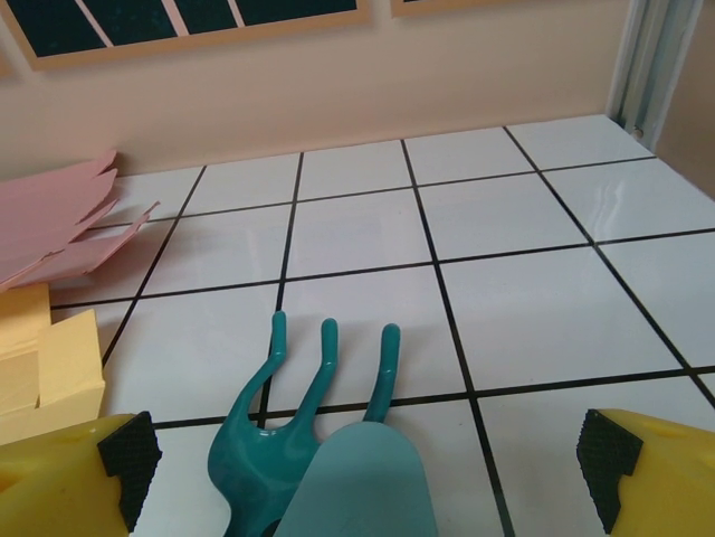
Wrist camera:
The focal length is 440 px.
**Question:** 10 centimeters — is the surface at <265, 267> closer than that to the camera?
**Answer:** no

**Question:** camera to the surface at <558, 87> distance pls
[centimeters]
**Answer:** 44.4

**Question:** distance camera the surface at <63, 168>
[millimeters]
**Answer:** 472

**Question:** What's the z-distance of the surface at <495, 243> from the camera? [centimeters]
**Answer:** 29.1

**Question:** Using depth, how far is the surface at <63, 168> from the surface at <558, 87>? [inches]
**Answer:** 20.8

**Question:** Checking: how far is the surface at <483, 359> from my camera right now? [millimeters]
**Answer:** 220

